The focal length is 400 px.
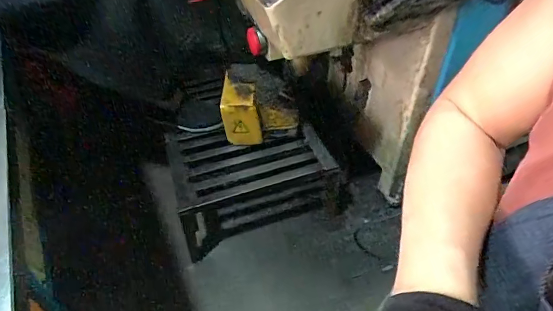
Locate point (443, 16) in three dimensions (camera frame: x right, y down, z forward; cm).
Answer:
(37.0, -30.7, 88.6)

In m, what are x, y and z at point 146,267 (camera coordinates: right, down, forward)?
(-0.353, 0.304, 1.083)

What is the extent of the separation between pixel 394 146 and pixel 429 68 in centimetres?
32.6

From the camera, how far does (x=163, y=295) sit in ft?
3.564

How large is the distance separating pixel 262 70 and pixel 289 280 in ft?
2.124

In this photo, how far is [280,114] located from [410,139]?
0.389 meters

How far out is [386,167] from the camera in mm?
1307

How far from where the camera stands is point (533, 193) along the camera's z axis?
27.1 centimetres

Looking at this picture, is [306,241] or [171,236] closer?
[171,236]

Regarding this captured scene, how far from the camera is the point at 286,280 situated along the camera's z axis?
4.039 feet

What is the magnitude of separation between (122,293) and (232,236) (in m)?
0.359

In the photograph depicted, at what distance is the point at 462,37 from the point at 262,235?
79.4 cm

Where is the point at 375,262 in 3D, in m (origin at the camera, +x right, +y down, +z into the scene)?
(0.306, 0.331, 1.232)

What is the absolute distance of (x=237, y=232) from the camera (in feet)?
4.291

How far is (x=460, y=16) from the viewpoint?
3.090 ft

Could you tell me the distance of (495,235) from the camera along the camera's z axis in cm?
31.0

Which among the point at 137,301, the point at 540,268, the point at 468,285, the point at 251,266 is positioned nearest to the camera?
the point at 468,285

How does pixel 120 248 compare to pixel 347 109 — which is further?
pixel 347 109

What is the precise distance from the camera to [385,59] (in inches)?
43.81

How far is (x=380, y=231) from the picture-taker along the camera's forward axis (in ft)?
4.170

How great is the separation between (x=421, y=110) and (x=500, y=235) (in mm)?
860

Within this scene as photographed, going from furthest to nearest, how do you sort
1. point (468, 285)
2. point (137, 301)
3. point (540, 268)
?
point (137, 301) > point (540, 268) > point (468, 285)

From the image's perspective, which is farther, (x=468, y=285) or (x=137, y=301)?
(x=137, y=301)
